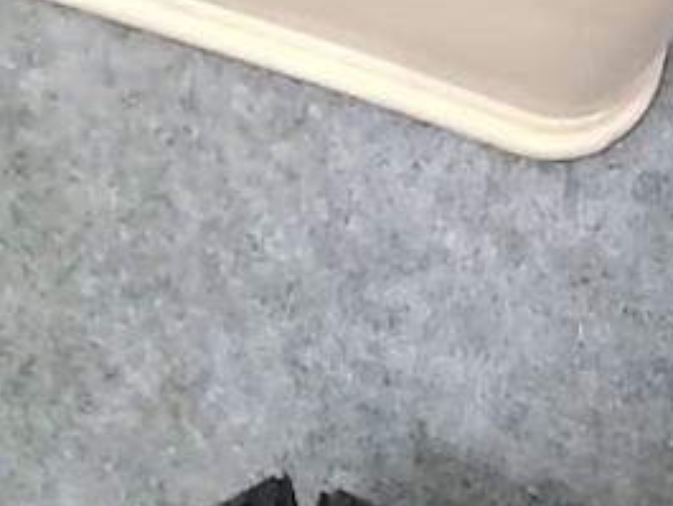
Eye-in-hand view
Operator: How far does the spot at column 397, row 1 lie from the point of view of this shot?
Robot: 5.9 inches
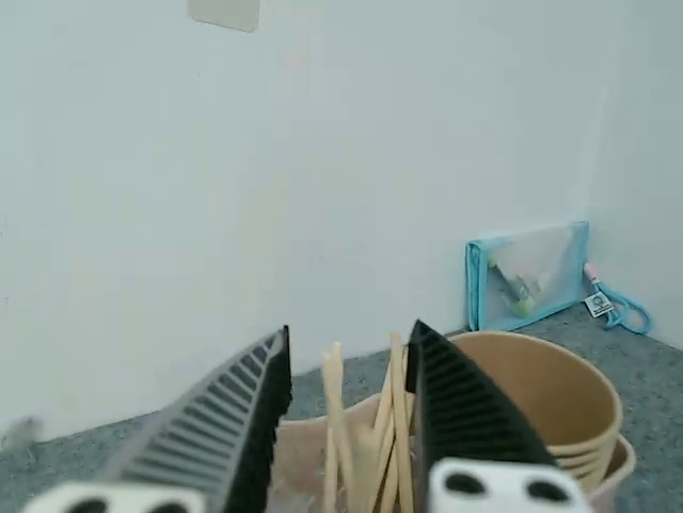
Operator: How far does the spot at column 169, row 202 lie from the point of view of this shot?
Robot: 15.1 inches
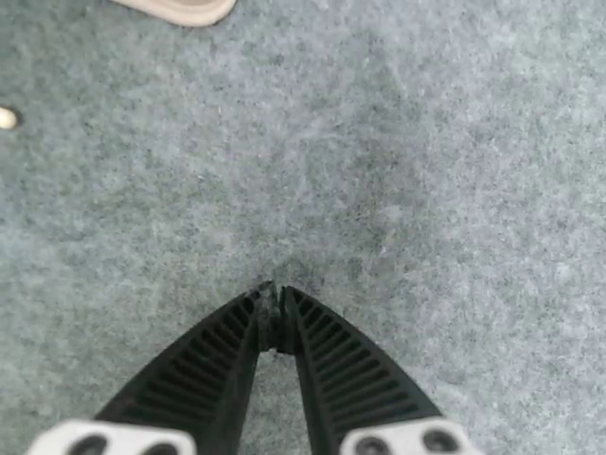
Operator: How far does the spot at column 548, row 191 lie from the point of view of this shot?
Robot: 7.6 inches
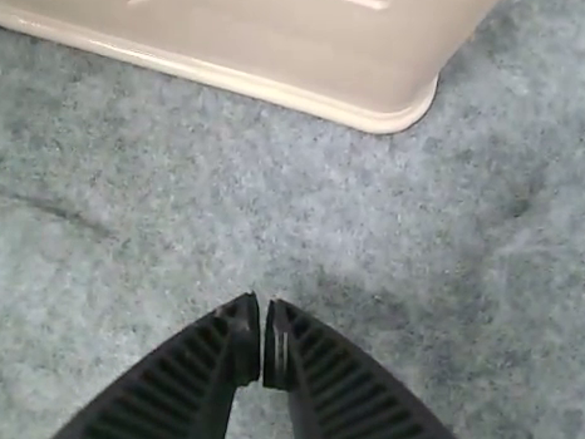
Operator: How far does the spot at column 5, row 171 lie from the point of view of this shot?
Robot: 6.2 inches
